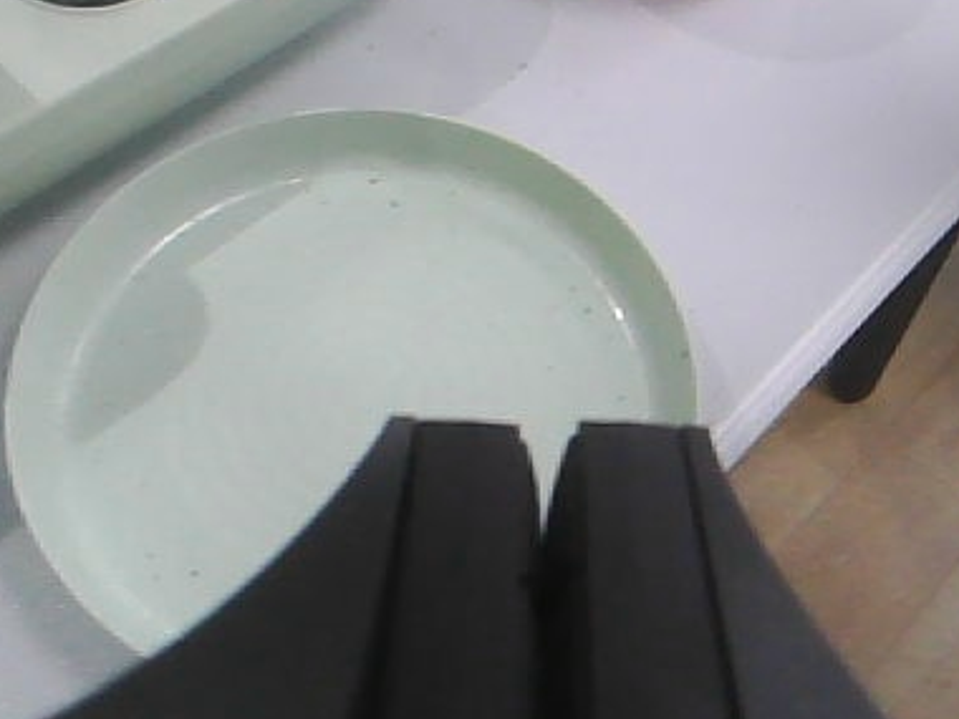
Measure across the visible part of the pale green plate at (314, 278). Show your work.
True size ≈ 18.3 cm
Opposite edges: (11, 461), (620, 222)
Apparent size = √((620 - 11)² + (461 - 222)²) = 654 px
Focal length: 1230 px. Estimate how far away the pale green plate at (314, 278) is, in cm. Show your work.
Depth = focal length · true size / apparent size = 1230 · 18.3 / 654 = 34.4 cm
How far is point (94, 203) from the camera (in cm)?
38.6
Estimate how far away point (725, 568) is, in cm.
9.1
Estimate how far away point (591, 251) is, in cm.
38.8
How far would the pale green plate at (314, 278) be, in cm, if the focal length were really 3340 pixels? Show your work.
Depth = focal length · true size / apparent size = 3340 · 18.3 / 654 = 93.5 cm
